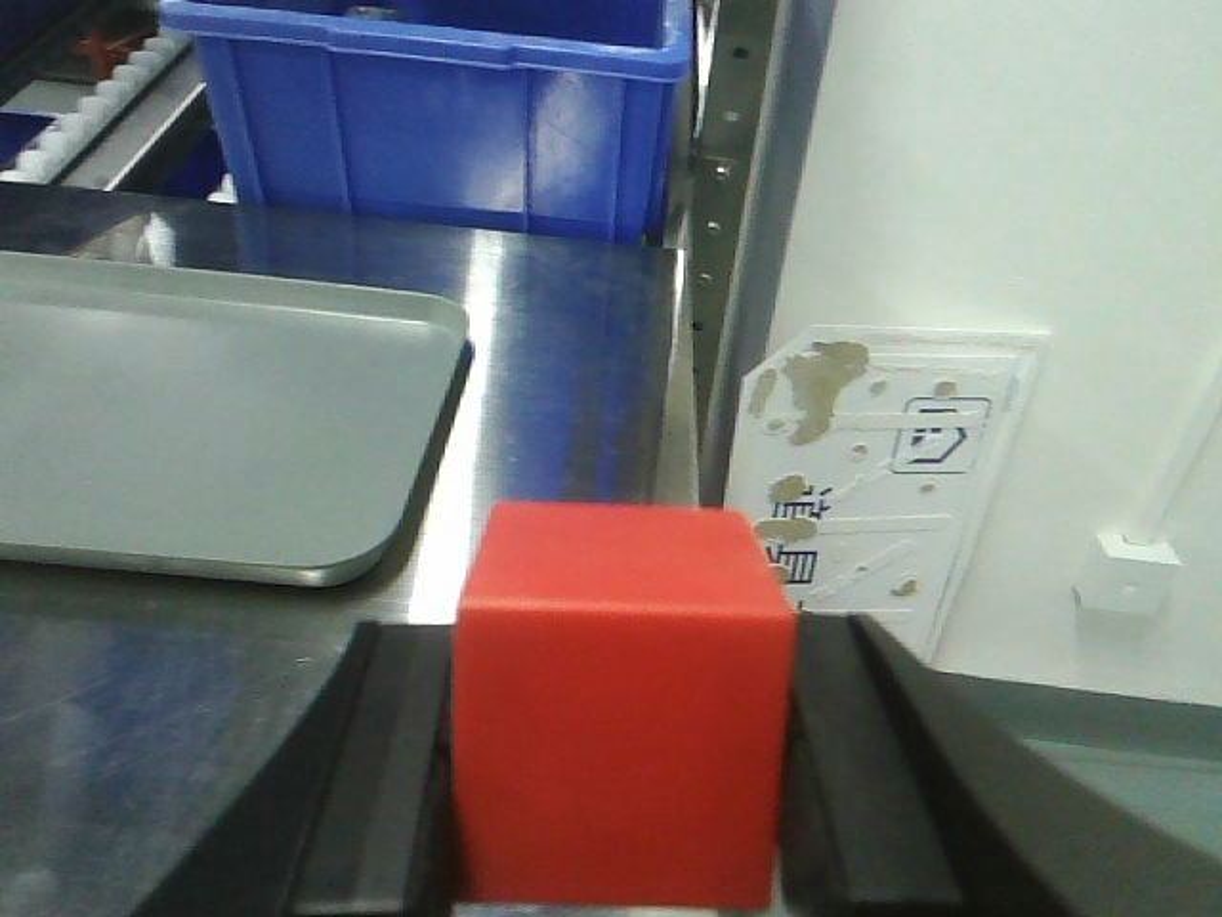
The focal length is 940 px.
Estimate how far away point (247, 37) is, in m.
0.60
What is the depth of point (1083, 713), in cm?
128.5
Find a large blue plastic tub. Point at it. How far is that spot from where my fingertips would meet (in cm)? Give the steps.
Where the fingertips would meet: pixel (615, 660), depth ≈ 12.0 cm
Large blue plastic tub: pixel (472, 113), depth ≈ 63.5 cm
Forward = object depth - fingertip depth = 63.5 - 12.0 = 51.5 cm
Right of the fingertips ≈ -9.6 cm
Down from the fingertips ≈ -24.1 cm
Total distance = sqrt(forward^2 + right^2 + down^2) = sqrt(51.5^2 + (-9.6)^2 + (-24.1)^2) = 57.7 cm
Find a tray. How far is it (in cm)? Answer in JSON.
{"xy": [205, 425], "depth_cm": 45.6}
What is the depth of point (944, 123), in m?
0.83
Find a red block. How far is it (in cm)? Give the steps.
Position in the image: (625, 635)
Opposite edges: (455, 700), (785, 710)
Size in the image = sqrt((785 - 455)^2 + (710 - 700)^2) = 330 px
True size ≈ 3.3 cm
Distance from the camera = focal length * true size / size in the image = 940 * 3.3 / 330 = 9.4 cm
